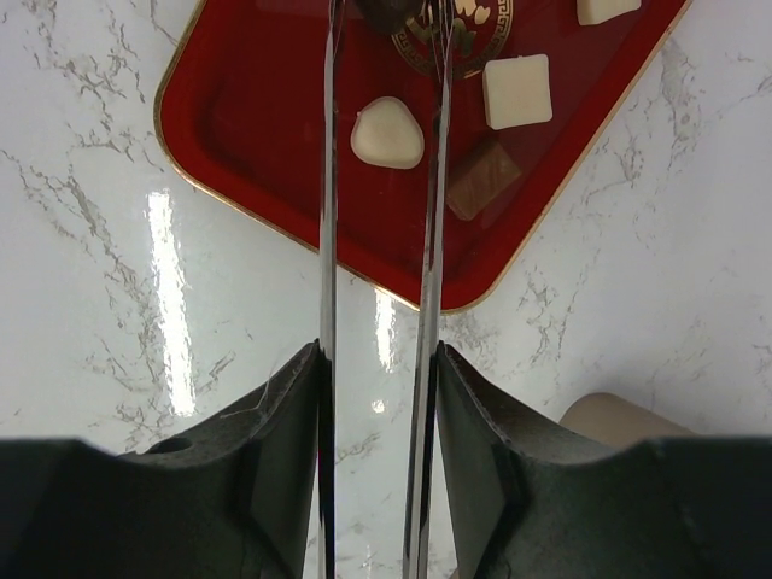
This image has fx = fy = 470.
Prompt: Which side of the fingers is the gold emblem at column 480, row 21 on, and how far over? I need it in centimeters. Roughly is fine.
Response: 5 centimetres to the right or so.

Prompt: Which side of the fingers is the chocolate at column 489, row 169 on, and how far over? I need it in centimeters. Roughly is fine.
Response: 5 centimetres to the right or so.

Prompt: Which side of the fingers is the red tray at column 239, row 95 on, and how far over? I need it in centimeters. Roughly is fine.
Response: 6 centimetres to the left or so.

